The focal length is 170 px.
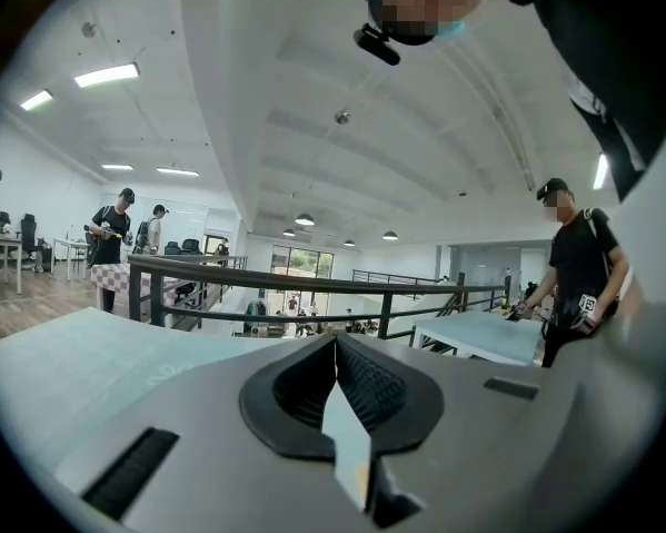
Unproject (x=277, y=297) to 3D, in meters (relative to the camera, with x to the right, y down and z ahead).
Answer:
(-2.273, 1.292, 6.660)

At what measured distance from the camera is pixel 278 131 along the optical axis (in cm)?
263.1

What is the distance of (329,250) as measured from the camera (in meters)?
6.680

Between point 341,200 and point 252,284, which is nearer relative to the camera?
point 252,284

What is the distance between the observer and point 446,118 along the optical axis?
5.873ft

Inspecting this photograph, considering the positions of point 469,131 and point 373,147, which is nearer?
point 469,131

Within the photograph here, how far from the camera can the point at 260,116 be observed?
6.471ft

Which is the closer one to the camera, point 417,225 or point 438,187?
point 438,187

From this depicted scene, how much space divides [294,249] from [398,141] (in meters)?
5.002

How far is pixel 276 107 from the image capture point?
2.054 m

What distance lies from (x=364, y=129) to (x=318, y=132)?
2.893 feet

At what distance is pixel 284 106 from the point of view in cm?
204.2

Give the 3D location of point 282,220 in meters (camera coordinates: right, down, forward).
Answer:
(-1.982, -1.790, 6.306)

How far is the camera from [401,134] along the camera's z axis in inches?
94.90

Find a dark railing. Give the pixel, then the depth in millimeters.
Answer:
[314, 285], 906 millimeters

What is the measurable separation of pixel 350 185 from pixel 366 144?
1661mm

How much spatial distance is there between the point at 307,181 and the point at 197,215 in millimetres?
3323

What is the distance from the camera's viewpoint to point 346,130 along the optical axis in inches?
101.01
